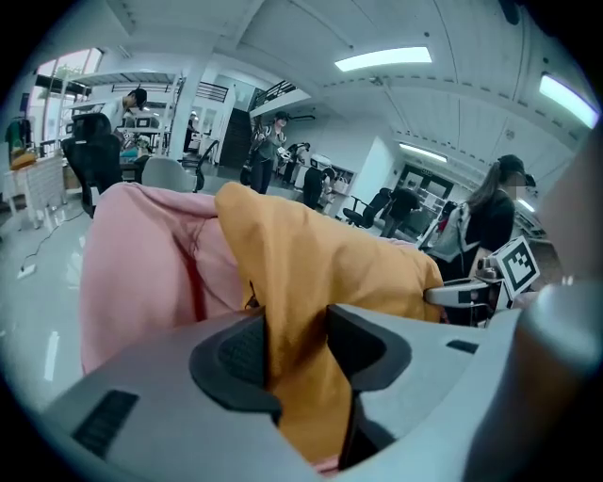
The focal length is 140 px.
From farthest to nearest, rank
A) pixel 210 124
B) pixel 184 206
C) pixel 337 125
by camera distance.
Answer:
pixel 210 124
pixel 337 125
pixel 184 206

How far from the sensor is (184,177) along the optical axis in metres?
0.879

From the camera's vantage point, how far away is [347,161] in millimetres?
3330

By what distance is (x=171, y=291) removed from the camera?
12.0 cm

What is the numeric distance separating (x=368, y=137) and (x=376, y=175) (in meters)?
1.097

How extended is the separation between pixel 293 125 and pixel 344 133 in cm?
228.1

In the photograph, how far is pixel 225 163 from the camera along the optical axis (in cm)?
400.2

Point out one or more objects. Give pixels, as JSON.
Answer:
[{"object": "pink seat", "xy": [141, 274]}]

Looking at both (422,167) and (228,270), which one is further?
(422,167)

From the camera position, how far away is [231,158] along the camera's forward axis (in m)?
4.194

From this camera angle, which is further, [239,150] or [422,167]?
[239,150]

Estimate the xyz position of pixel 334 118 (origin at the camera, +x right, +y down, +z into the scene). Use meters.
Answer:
(0.983, -3.491, 3.316)

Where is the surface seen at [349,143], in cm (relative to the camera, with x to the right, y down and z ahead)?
(128.0, -249.1, 319.4)

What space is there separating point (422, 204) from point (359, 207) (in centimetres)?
281.0

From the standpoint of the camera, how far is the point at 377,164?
10.810ft

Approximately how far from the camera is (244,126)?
5.061 metres

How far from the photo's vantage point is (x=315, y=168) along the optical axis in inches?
111.06

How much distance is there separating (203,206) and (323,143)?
4.570 metres
